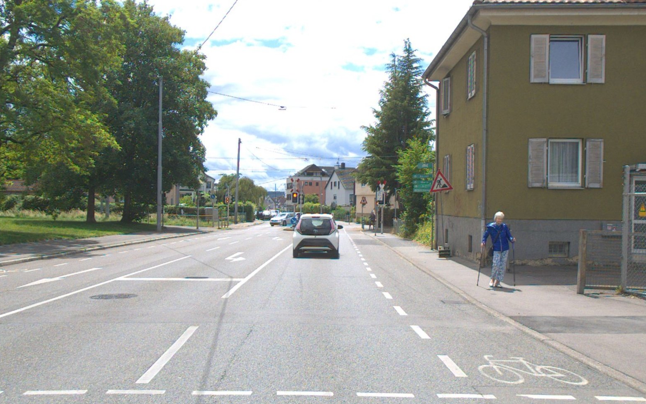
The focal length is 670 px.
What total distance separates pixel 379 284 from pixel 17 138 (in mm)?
23046

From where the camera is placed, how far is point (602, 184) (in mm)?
18697

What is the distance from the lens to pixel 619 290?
1311 cm

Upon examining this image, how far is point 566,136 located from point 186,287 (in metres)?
11.4

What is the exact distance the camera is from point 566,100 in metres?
18.8

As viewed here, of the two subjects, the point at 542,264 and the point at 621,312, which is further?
the point at 542,264

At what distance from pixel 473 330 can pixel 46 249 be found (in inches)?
810

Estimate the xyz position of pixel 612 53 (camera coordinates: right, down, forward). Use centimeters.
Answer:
(799, -391, 1875)

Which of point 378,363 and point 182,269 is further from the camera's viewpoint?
point 182,269

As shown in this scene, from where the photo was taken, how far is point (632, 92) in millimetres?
18749

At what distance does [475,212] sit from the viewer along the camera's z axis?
20.7m

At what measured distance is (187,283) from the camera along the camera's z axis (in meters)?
14.4

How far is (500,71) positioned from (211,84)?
3896 centimetres

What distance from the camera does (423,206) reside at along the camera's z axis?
4129 cm

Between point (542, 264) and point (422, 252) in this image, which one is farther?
point (422, 252)

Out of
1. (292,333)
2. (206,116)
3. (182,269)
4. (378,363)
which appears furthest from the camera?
(206,116)

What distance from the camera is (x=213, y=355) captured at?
712cm

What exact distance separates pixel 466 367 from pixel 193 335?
11.1 ft

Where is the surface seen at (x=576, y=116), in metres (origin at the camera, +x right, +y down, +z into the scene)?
(7.03, -2.24, 18.77)

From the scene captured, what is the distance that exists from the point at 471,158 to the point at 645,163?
5080mm

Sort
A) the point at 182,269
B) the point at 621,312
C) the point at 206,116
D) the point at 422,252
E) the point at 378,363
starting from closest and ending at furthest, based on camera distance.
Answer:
the point at 378,363 → the point at 621,312 → the point at 182,269 → the point at 422,252 → the point at 206,116

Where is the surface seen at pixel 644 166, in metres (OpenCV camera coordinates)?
(8.50, -0.89, 17.93)

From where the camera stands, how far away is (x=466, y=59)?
2234cm
